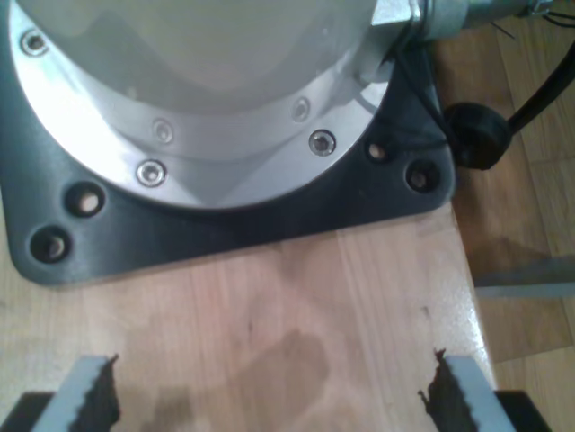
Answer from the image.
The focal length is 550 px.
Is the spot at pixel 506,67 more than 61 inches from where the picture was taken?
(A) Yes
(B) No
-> B
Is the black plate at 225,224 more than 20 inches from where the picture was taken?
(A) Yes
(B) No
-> B
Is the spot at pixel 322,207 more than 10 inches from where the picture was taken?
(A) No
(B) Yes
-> A
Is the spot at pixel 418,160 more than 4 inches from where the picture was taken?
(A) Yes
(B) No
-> A
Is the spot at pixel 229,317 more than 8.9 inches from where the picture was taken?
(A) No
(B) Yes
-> A
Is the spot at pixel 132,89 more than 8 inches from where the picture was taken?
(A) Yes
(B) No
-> B
